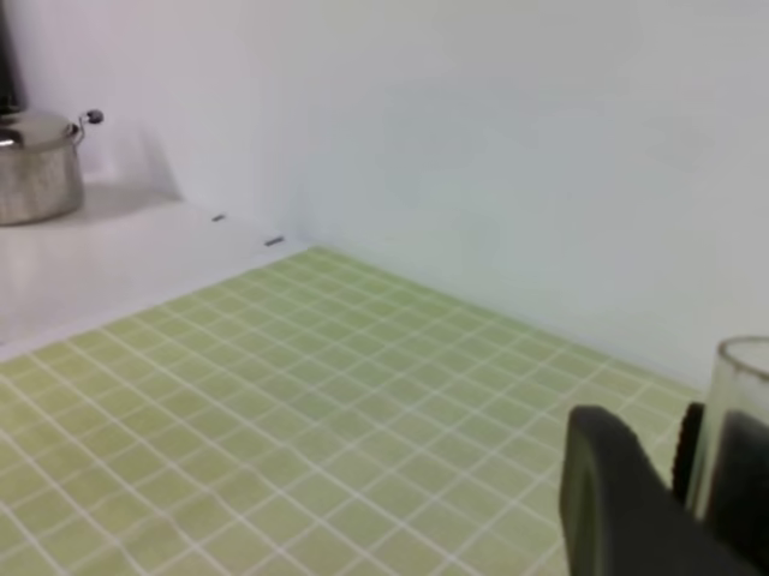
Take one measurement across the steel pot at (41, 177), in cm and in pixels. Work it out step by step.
Actual size ≈ 16.0 cm
Edges: (51, 114), (51, 217)
Size in pixels = 217 - 114 = 103 px
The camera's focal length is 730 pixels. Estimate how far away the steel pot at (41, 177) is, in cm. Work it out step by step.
Depth = focal length · actual size / size in pixels = 730 · 16.0 / 103 = 113.4 cm
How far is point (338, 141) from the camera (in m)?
0.933
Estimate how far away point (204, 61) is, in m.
1.056
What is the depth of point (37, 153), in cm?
106.3
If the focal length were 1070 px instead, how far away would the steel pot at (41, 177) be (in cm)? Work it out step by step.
Depth = focal length · actual size / size in pixels = 1070 · 16.0 / 103 = 166.2 cm
